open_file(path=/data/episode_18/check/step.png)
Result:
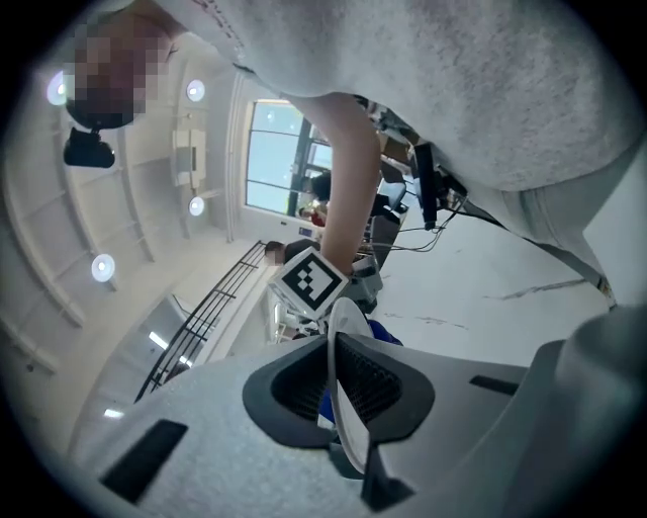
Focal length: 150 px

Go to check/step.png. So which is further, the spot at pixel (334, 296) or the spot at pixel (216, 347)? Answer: The spot at pixel (216, 347)
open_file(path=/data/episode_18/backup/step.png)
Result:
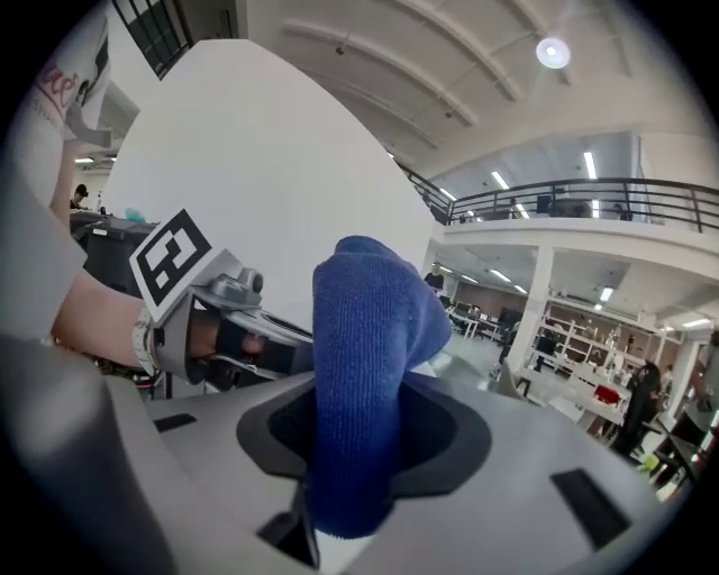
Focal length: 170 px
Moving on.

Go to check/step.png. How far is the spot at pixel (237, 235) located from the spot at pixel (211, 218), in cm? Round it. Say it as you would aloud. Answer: One hundred twenty-three centimetres
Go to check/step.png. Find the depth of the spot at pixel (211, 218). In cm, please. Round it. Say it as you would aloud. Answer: Four hundred ninety-seven centimetres
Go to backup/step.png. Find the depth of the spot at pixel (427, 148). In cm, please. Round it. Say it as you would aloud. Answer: Four hundred seventy-nine centimetres
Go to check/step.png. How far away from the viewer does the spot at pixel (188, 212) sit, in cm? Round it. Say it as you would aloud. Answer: Three hundred ninety centimetres
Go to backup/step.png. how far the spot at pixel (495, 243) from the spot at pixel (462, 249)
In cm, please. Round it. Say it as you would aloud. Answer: One hundred fifty-nine centimetres
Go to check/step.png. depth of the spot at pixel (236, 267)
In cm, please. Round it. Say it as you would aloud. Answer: Four hundred twenty-nine centimetres
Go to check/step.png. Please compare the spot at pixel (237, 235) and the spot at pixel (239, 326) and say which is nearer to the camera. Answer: The spot at pixel (239, 326)
